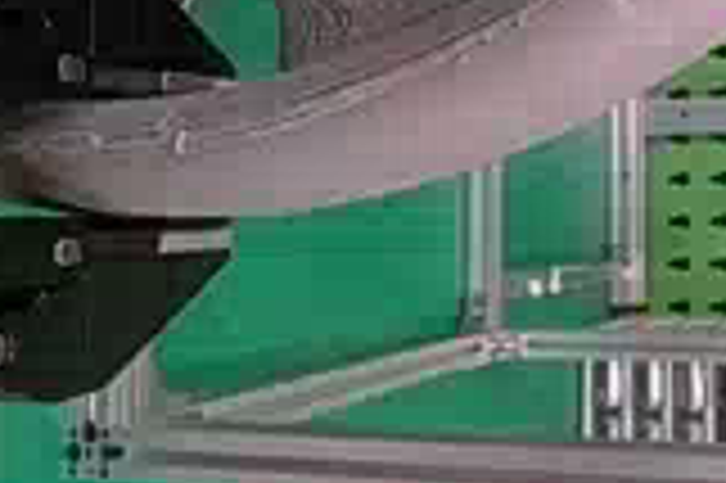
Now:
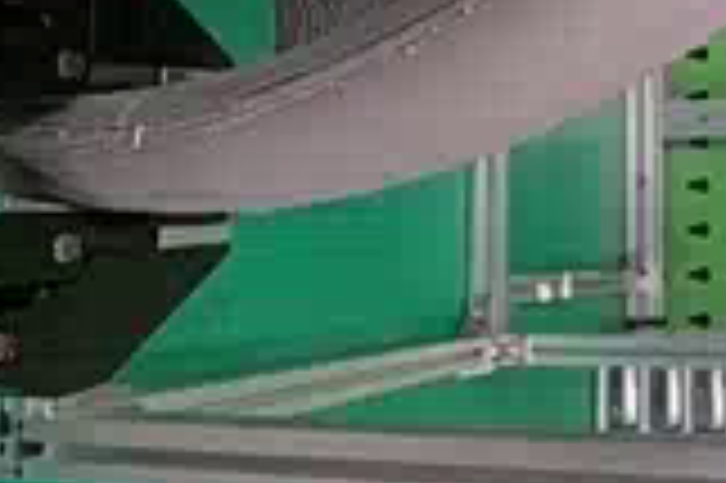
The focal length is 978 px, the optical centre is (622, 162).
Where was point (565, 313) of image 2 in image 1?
[555, 304]
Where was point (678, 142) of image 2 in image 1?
[660, 138]
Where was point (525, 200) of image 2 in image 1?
[517, 202]
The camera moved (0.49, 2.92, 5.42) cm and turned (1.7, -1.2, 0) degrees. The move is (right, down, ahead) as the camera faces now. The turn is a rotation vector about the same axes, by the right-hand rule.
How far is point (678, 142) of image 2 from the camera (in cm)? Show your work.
Match in image 1: (660, 138)
Lens distortion: small
Without the rotation = (660, 138) rotated by (-1.7, 1.2, 0) degrees = (681, 167)
Parallax in y = 167 - 142 = 25 px
Pixels from centre = 167 - 162 = 5 px
Depth = (focal length * move down - pixels from centre * move ahead) / parallax = (978 * 2.92 - 5 * 5.42) / 25 = (2855.76 - 27.1) / 25 = 2828.66 / 25 = 113.1 cm
